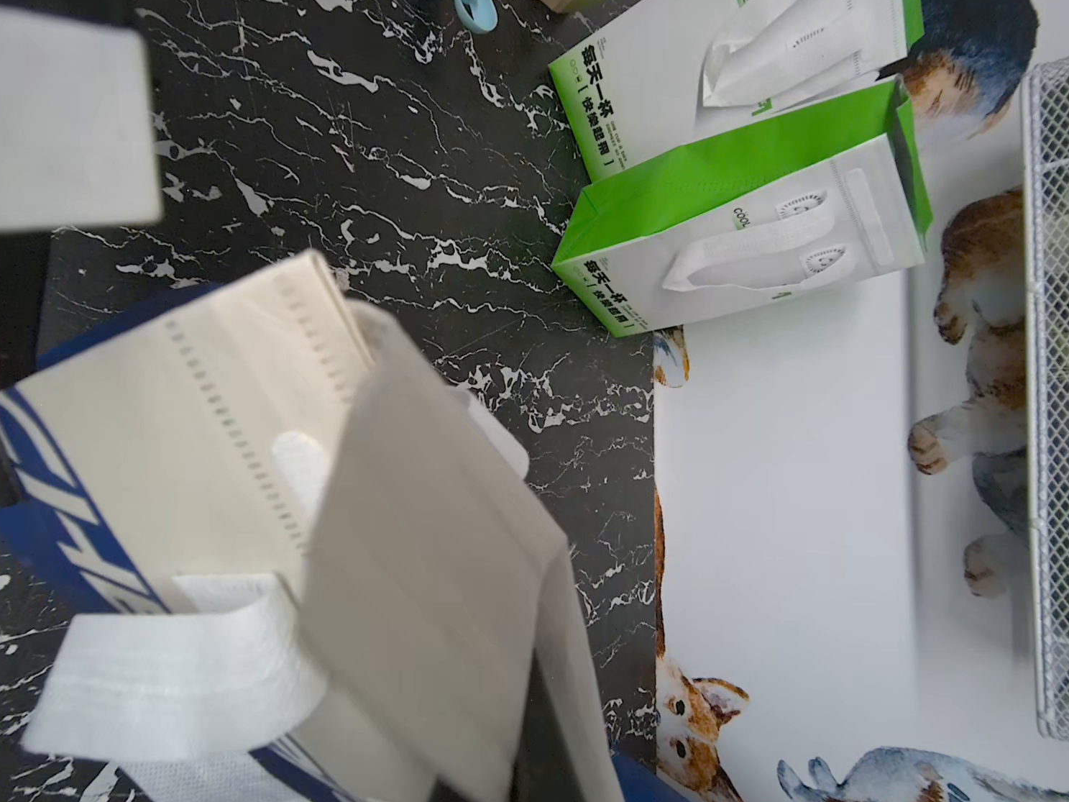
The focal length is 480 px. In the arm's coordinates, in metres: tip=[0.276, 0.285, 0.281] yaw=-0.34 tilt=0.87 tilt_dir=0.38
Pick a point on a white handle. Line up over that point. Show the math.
White handle: pixel (786, 234)
Spot straight below the gripper: (222, 505)
Gap right in the picture ≈ 0.287 m
Gap up in the picture ≈ 0.172 m
Picture right, in the arm's axes = (cos(yaw), sin(yaw)) = (cos(-0.34), sin(-0.34)) = (0.943, -0.333)
Picture up, in the arm's axes = (-sin(yaw), cos(yaw)) = (0.333, 0.943)
Move = gap right × picture right + gap up × picture up = 0.287 × (0.943, -0.333) + 0.172 × (0.333, 0.943) = (0.328, 0.067) m
Goal = tip + move = (0.276, 0.285) + (0.328, 0.067) = (0.604, 0.352) m
Length of the move = √(0.328² + 0.067²) = 0.335 m
Lined up already (within 0.02 m)? 0.335 ≥ 0.02, so no
